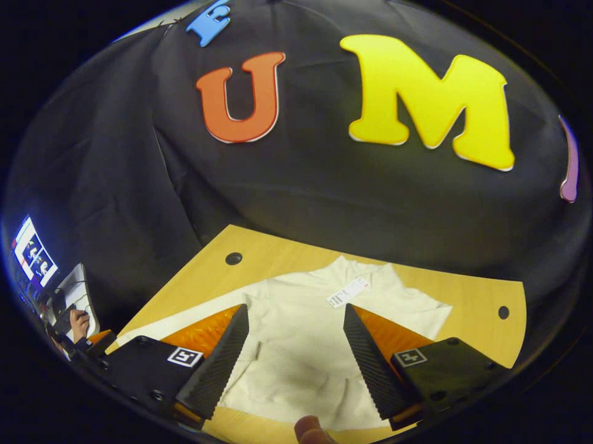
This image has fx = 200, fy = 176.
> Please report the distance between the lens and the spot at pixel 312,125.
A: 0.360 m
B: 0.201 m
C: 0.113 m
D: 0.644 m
A
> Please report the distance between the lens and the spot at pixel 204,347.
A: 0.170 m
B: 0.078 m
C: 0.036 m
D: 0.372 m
B
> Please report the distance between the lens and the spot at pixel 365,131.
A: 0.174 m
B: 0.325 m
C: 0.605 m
B
